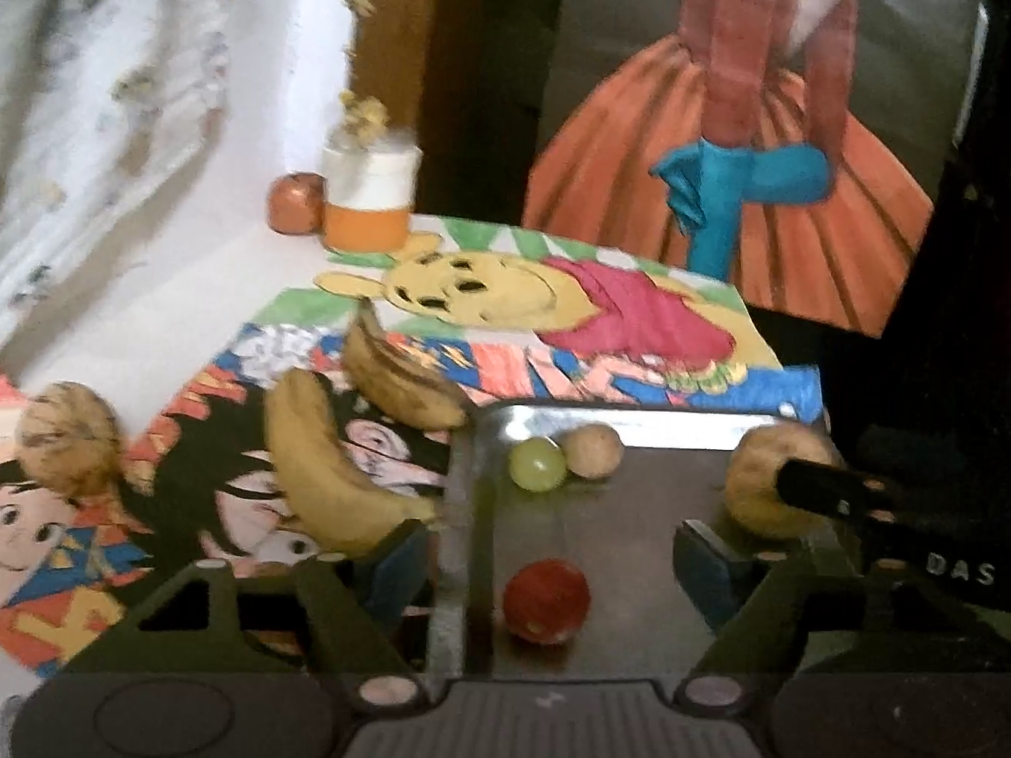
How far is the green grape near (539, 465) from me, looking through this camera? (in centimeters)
24.7 centimeters

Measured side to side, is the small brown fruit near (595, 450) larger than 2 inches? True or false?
false

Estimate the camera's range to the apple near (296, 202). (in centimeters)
44.9 centimeters

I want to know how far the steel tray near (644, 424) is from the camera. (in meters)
0.291 meters

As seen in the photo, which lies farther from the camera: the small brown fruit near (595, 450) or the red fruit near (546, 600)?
the small brown fruit

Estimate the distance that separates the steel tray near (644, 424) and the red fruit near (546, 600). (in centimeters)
13.6 centimeters

